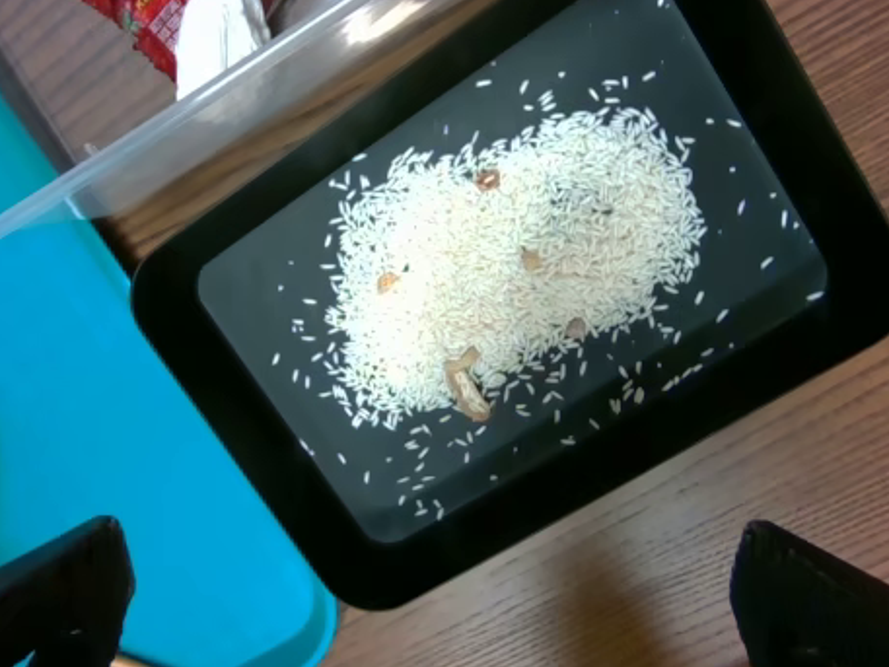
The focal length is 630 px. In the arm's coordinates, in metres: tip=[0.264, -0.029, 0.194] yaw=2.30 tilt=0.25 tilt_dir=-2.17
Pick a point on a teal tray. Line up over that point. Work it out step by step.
Teal tray: at (41, 432)
Going straight down, the gripper lands at: (457, 317)
Offset right in the image ≈ -0.214 m
Offset up in the image ≈ -0.065 m
Image right, in the arm's axes = (cos(yaw), sin(yaw)) = (cos(2.30), sin(2.30)) = (-0.666, 0.746)
Image up, in the arm's axes = (-sin(yaw), cos(yaw)) = (-0.746, -0.666)
Move = offset right × image right + offset up × image up = -0.214 × (-0.666, 0.746) + (-0.065) × (-0.746, -0.666) = (0.191, -0.116) m
New position = tip + move = (0.264, -0.029) + (0.191, -0.116) = (0.455, -0.145) m
Length of the move = √(0.191² + (-0.116)²) = 0.223 m
Lined up to begin with (within 0.02 m)? 0.223 ≥ 0.02, so no
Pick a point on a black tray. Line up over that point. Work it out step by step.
Black tray: at (578, 32)
Going straight down, the gripper lands at: (457, 317)
Offset right in the image ≈ 0.050 m
Offset up in the image ≈ 0.124 m
Image right, in the arm's axes = (cos(yaw), sin(yaw)) = (cos(2.30), sin(2.30)) = (-0.666, 0.746)
Image up, in the arm's axes = (-sin(yaw), cos(yaw)) = (-0.746, -0.666)
Move = offset right × image right + offset up × image up = 0.050 × (-0.666, 0.746) + 0.124 × (-0.746, -0.666) = (-0.126, -0.045) m
New position = tip + move = (0.264, -0.029) + (-0.126, -0.045) = (0.138, -0.074) m
Length of the move = √((-0.126)² + (-0.045)²) = 0.134 m
Lined up to begin with (within 0.02 m)? 0.134 ≥ 0.02, so no
